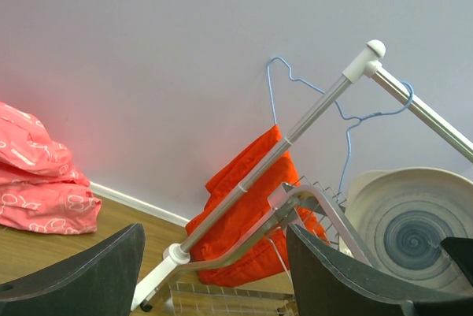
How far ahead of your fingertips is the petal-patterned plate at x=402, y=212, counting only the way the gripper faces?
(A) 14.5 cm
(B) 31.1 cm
A
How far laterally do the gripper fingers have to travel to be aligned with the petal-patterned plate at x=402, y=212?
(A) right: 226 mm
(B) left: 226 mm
A
